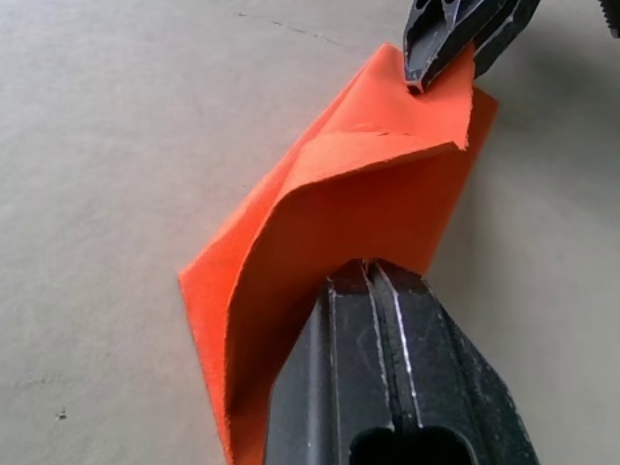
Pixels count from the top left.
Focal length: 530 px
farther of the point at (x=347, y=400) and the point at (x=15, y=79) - the point at (x=15, y=79)
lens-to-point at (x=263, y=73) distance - 6 in
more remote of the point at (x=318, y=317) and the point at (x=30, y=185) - the point at (x=30, y=185)
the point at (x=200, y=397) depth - 3 in
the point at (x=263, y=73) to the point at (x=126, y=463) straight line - 4 in
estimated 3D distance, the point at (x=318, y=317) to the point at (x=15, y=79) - 4 in
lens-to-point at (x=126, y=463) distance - 3 in
